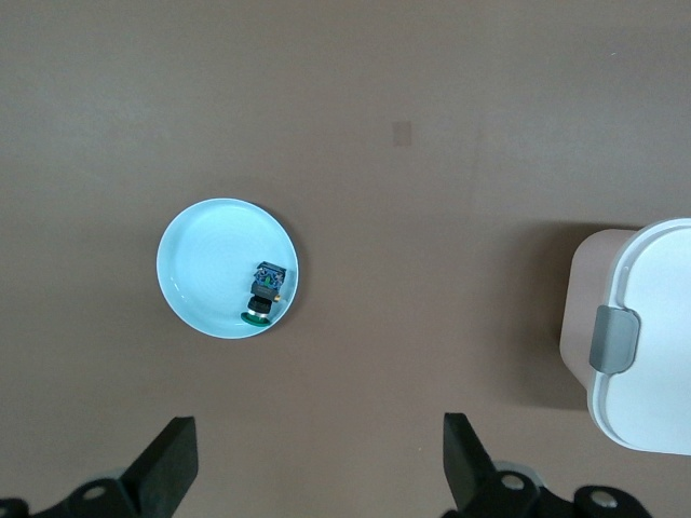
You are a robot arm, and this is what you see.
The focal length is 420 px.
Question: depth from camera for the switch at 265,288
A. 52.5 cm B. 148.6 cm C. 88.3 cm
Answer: A. 52.5 cm

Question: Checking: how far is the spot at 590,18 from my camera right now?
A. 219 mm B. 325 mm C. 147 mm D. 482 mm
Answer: D. 482 mm

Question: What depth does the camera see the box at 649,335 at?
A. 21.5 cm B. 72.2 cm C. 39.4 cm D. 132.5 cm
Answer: C. 39.4 cm

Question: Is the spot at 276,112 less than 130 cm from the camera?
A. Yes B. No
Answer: A. Yes

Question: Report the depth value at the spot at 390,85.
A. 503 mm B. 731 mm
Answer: A. 503 mm

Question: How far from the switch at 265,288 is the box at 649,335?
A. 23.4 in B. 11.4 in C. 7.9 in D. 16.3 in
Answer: D. 16.3 in

